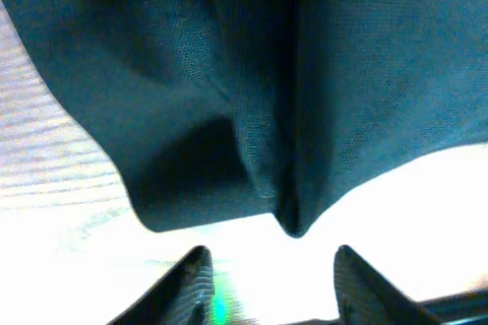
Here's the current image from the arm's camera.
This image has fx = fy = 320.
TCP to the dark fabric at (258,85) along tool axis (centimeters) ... 5.1
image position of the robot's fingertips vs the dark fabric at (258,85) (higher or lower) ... lower
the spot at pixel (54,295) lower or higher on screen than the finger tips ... lower
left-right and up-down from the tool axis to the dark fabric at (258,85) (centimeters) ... 0.5 to the left; 4.0 up
